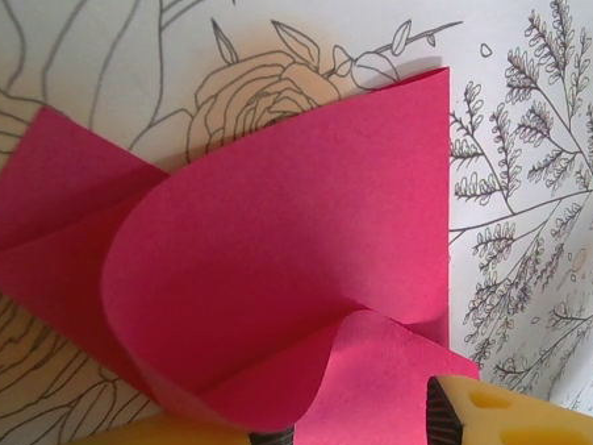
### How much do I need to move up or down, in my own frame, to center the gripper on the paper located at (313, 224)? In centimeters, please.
About 3.3 centimetres up.

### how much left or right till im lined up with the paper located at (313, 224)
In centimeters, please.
Probably 0.7 centimetres left.

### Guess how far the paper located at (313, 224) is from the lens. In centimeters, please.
8.4 centimetres, roughly.

